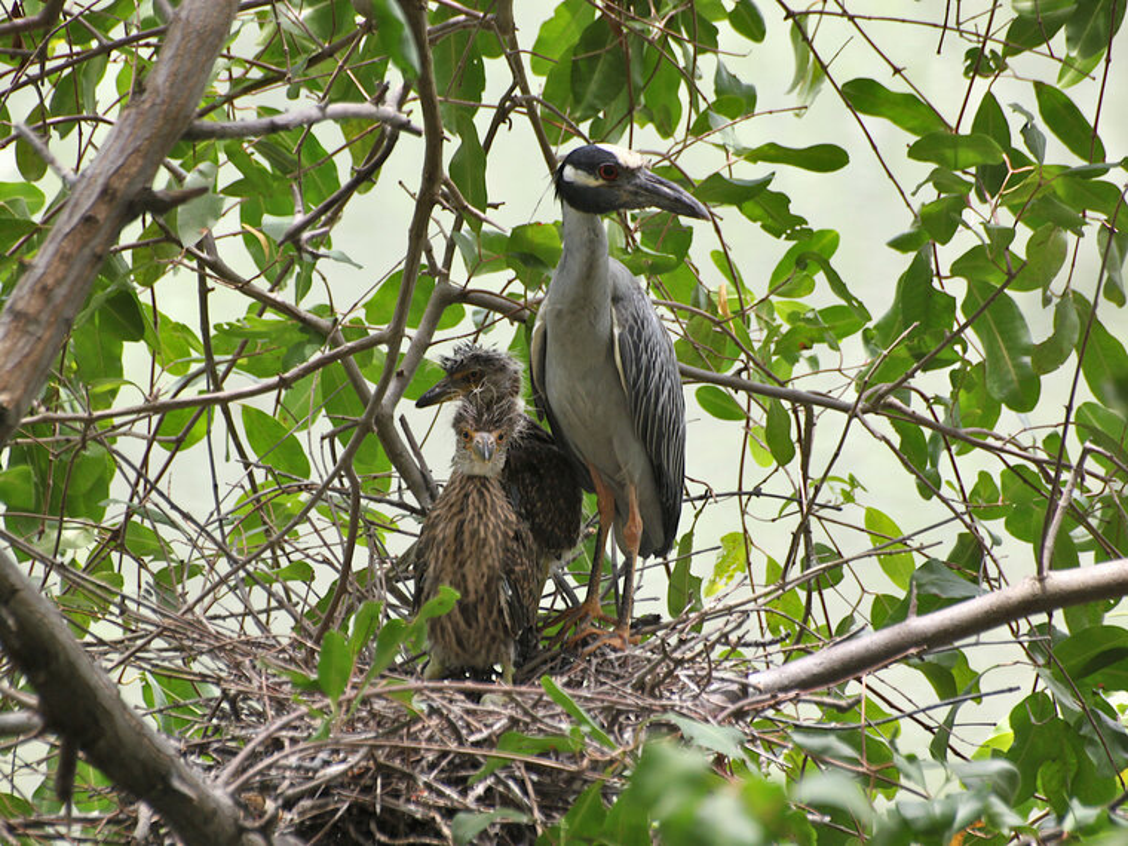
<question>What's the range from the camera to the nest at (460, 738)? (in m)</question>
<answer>1.56</answer>
